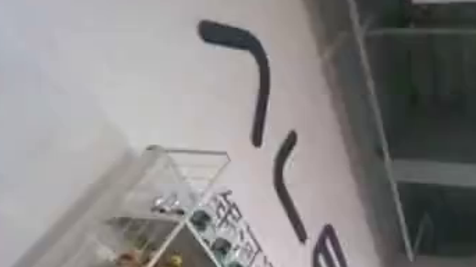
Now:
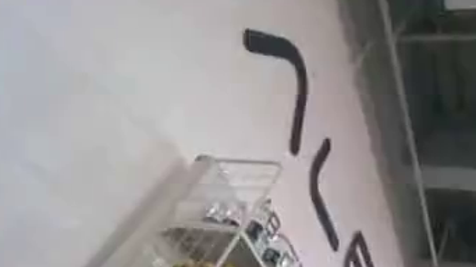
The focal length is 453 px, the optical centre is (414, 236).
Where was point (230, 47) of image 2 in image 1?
[185, 38]
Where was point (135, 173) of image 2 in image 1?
[78, 161]
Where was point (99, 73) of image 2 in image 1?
[35, 59]
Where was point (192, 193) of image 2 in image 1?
[140, 183]
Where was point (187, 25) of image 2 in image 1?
[134, 14]
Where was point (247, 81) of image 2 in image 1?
[202, 71]
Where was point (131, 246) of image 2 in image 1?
[73, 235]
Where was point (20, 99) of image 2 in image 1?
out of view
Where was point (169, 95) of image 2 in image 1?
[115, 83]
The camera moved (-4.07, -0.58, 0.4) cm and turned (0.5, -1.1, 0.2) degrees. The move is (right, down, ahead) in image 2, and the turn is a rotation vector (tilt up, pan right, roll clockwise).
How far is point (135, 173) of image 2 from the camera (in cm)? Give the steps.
In image 1: (78, 161)
Lens distortion: small
Corrected for the turn = (78, 161) rotated by (-0.5, 1.1, -0.2) degrees = (91, 167)
Disparity in x = 91 - 135 = -44 px
Pixels from centre = 91 - 414 = -323 px
Depth = (focal length * move right - pixels from centre * move ahead) / disparity = (453 * (-4.07) - (-323) * 0.4) / (-44) = (-1843.71 - (-129.2)) / (-44) = -1714.51 / (-44) = 39.0 cm
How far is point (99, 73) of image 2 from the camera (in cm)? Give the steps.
In image 1: (35, 59)
Lens distortion: too large to triangulate
Estimated depth ~ 34.3 cm
